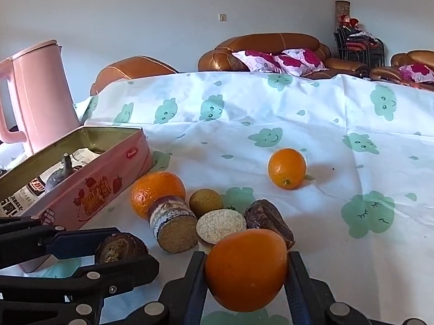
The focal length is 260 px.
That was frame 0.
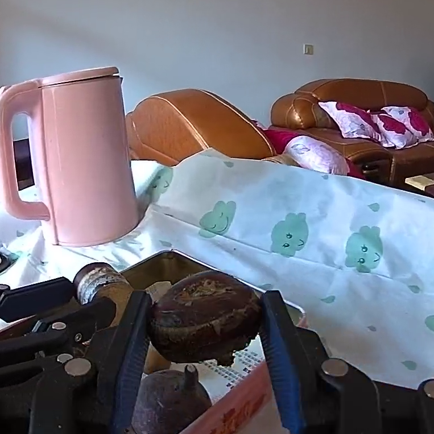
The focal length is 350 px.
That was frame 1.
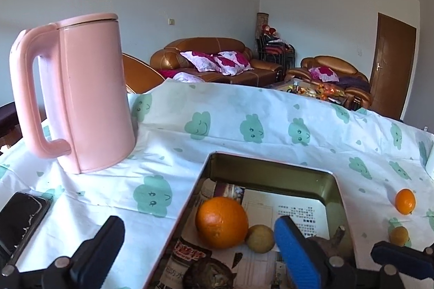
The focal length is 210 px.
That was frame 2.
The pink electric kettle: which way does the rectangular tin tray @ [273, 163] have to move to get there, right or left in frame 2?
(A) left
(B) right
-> A
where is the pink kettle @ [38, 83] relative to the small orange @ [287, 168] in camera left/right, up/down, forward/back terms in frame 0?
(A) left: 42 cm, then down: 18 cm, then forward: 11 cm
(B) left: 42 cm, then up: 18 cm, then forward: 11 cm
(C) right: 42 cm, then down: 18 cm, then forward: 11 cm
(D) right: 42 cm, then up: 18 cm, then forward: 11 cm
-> B
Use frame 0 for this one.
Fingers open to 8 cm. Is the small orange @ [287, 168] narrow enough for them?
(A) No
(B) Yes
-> B
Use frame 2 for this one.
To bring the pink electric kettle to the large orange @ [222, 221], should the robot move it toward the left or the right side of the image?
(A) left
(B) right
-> B
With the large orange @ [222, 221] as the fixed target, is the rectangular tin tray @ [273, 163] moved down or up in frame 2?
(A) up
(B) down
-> B
